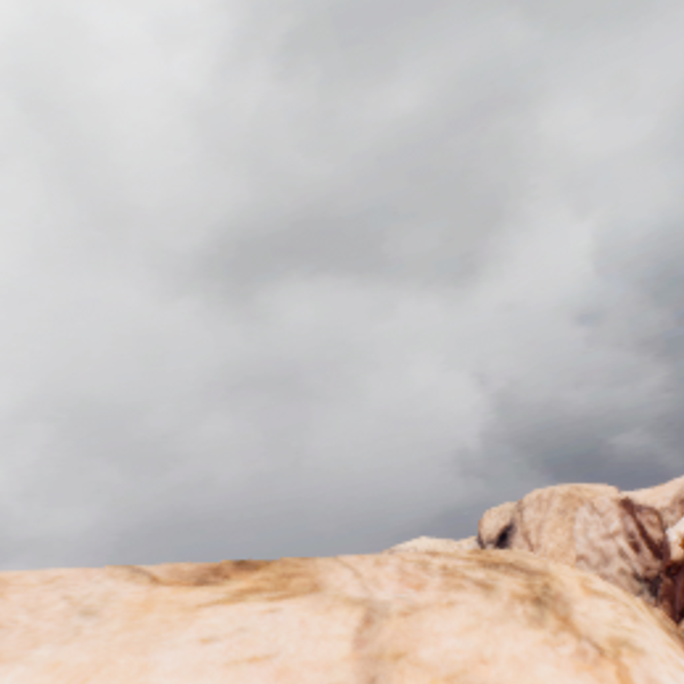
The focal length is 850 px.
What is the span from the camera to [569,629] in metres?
6.03

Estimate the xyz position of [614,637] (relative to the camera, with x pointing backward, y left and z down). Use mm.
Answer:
(-6037, -2081, 2285)

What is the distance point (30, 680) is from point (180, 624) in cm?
97

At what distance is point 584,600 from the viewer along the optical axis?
647 centimetres

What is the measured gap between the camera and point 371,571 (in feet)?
21.2

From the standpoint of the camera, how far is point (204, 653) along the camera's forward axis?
5.10 metres

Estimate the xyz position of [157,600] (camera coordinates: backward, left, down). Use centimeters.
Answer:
(-563, 119, 176)

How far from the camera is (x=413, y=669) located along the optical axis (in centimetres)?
528

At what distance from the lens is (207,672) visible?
195 inches

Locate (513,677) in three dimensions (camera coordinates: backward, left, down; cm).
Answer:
(-537, -116, 228)

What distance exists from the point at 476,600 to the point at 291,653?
5.40 ft

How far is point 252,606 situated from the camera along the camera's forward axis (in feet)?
18.7

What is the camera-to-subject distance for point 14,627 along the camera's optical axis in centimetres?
513

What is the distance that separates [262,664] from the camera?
200 inches
